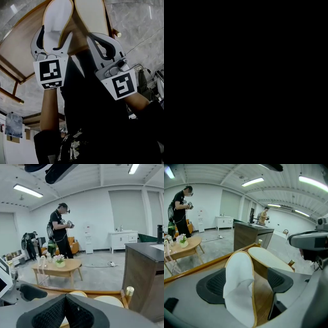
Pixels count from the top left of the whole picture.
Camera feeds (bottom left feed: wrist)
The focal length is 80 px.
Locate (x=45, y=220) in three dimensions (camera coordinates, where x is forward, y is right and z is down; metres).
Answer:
(3.566, -1.756, -1.335)

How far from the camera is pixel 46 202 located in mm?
3249

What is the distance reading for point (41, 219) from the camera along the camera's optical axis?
11.768 ft

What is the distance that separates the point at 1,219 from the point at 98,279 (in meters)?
4.206

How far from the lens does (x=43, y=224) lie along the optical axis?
11.899ft

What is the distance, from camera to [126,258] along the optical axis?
0.763 m

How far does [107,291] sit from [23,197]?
3.304 m

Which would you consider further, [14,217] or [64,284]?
[14,217]

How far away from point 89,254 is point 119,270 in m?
1.539

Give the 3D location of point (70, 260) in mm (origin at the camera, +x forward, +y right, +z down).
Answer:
(1338, -194, 251)

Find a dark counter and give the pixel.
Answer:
(146,251)

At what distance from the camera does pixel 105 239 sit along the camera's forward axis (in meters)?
3.299

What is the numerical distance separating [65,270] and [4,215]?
380.9cm

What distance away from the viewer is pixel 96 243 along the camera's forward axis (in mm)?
3392

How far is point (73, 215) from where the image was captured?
3324 mm

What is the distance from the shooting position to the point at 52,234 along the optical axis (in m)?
1.532

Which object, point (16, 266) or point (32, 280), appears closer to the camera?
point (32, 280)

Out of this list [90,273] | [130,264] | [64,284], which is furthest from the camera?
[90,273]
